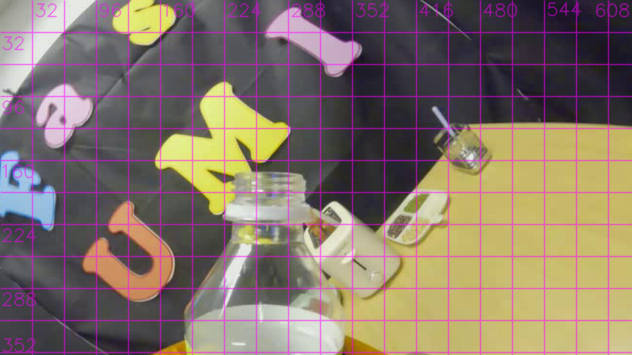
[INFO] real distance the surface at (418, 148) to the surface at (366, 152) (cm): 17
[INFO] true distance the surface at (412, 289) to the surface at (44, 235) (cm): 113
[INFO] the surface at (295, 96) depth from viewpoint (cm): 85
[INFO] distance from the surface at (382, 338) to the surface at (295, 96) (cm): 71
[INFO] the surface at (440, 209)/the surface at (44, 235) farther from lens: surface at (44, 235)
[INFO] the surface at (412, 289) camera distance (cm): 51
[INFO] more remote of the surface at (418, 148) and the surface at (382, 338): surface at (418, 148)
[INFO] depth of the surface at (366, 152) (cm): 87
